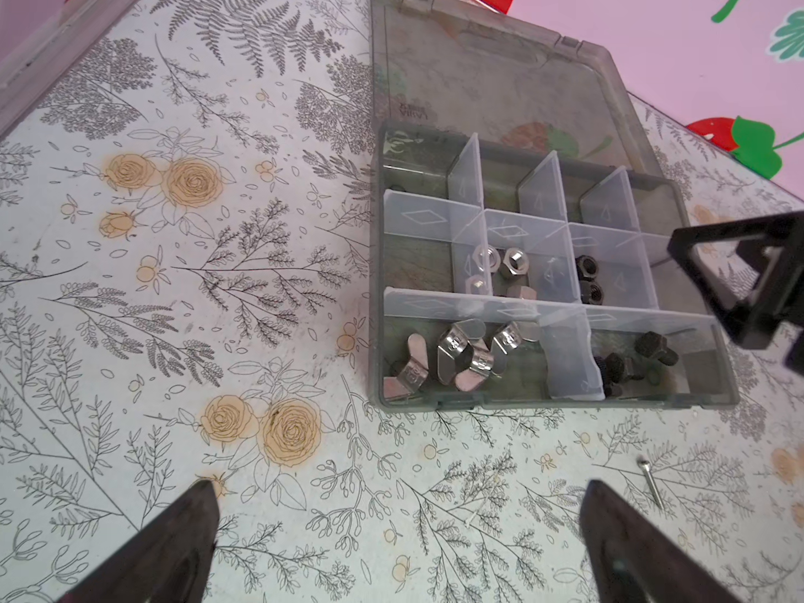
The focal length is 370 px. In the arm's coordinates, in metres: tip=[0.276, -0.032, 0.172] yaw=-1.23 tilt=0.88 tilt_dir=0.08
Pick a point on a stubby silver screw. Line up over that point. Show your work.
Stubby silver screw: at (643, 461)
Where the gripper would land: (331, 463)
Offset right in the picture ~ 0.251 m
Offset up in the picture ~ -0.003 m
Picture right, in the arm's axes = (cos(yaw), sin(yaw)) = (cos(-1.23), sin(-1.23)) = (0.334, -0.942)
Picture up, in the arm's axes = (-sin(yaw), cos(yaw)) = (0.942, 0.334)
Move = offset right * picture right + offset up * picture up = 0.251 * (0.334, -0.942) + (-0.003) * (0.942, 0.334) = (0.081, -0.237) m
Target = tip + move = (0.276, -0.032) + (0.081, -0.237) = (0.357, -0.269) m
Distance to move = sqrt(0.081**2 + (-0.237)**2) = 0.250 m
Lined up before the move (within 0.02 m)? 0.250 >= 0.02, so no
